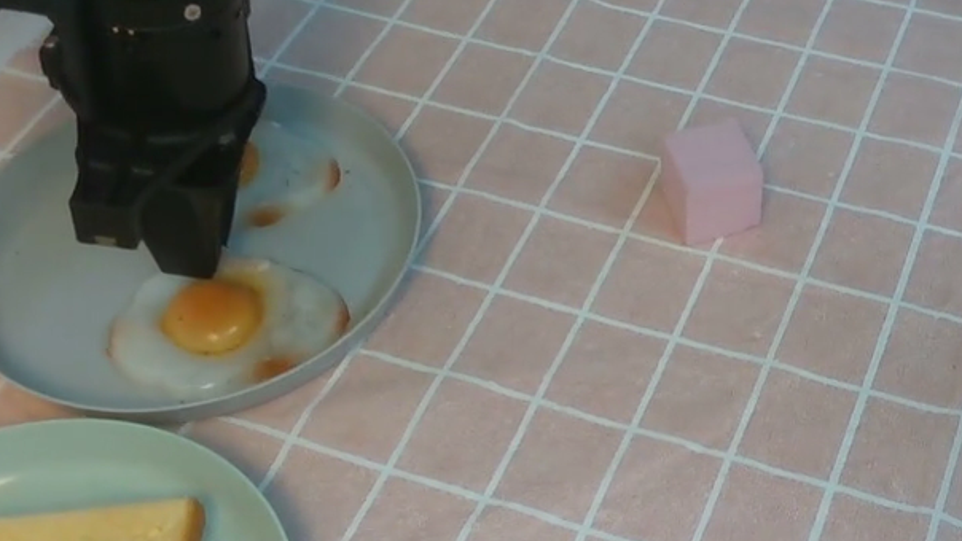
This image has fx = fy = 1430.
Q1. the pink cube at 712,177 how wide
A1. Somewhere near 1.7 inches.

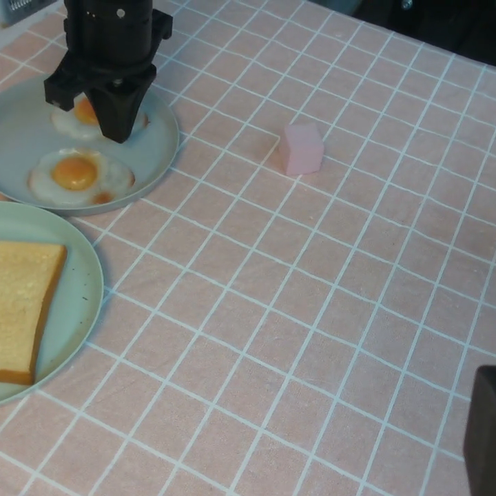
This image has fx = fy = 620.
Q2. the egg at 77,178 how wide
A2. Somewhere near 3.8 inches.

